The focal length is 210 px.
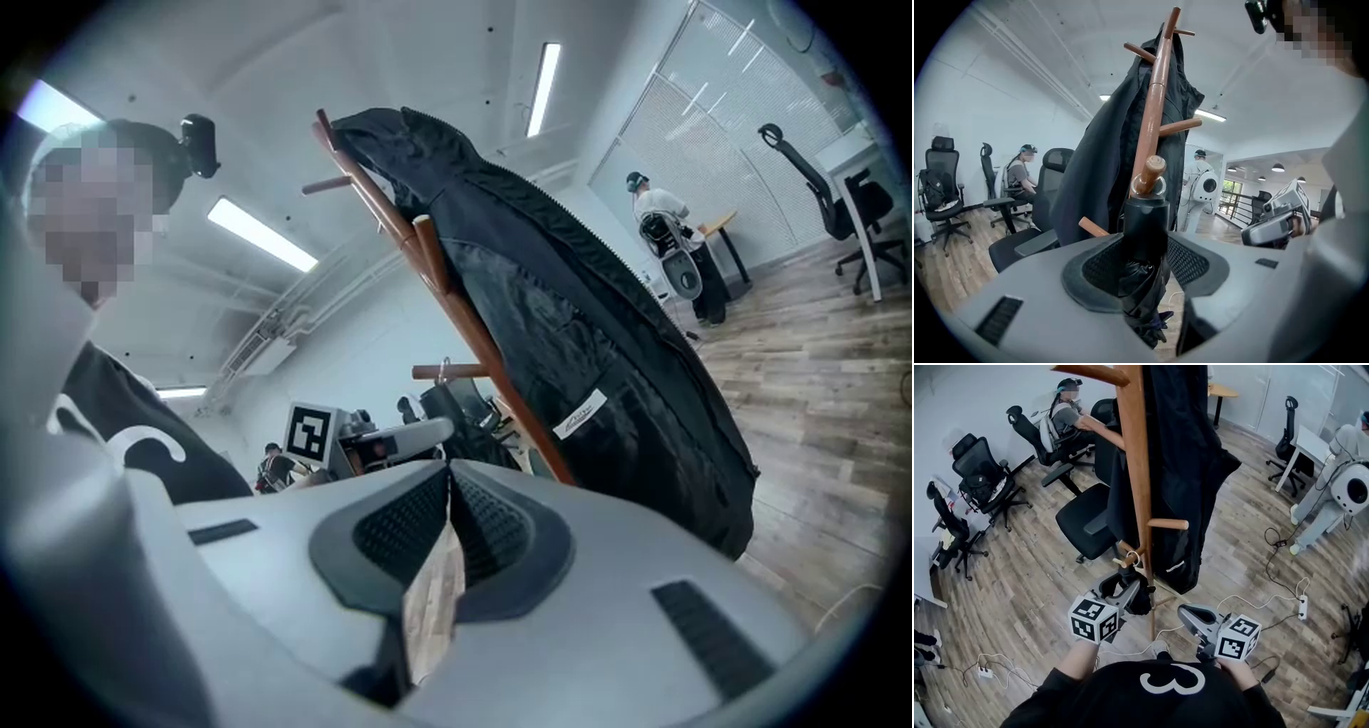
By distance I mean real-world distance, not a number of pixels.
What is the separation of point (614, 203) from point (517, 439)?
398.0 centimetres

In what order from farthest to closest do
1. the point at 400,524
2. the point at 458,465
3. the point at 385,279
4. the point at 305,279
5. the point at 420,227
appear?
the point at 385,279
the point at 305,279
the point at 420,227
the point at 458,465
the point at 400,524

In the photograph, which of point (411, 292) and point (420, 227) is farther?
point (411, 292)

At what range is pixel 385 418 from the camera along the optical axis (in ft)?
9.864

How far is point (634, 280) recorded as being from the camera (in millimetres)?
164

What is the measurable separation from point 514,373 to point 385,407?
3087mm

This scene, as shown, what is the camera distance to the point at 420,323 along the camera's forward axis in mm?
3088

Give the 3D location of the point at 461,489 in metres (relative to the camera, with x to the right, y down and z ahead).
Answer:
(0.002, 0.059, 0.088)

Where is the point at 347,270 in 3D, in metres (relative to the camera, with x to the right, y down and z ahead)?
(-1.598, -1.319, 2.873)

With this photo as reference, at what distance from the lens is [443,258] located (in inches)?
8.67

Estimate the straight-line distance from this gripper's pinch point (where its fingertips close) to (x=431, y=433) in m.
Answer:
0.115

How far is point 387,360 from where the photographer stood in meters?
3.077

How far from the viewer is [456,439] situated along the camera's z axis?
22.8 cm

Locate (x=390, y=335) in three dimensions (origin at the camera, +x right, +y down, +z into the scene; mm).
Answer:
(-984, -365, 3103)

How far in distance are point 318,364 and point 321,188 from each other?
3.524 m

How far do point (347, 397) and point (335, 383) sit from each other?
301 millimetres

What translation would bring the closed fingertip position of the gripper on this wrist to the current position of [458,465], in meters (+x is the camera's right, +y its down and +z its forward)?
(0.008, -0.003, -0.012)

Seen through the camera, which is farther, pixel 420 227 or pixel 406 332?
pixel 406 332

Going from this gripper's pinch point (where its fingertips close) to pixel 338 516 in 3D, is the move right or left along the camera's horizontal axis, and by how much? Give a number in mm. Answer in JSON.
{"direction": "left", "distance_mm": 26}

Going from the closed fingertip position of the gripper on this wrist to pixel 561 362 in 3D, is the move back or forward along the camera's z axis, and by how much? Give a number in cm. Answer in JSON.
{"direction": "forward", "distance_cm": 7.7}

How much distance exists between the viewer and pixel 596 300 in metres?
0.168

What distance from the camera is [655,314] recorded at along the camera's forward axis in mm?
159

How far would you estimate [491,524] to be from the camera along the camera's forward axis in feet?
0.226

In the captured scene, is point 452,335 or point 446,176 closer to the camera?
point 446,176

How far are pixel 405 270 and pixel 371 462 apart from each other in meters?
3.393

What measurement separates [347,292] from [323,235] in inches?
37.11

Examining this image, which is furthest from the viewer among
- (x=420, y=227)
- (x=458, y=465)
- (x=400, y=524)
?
(x=420, y=227)
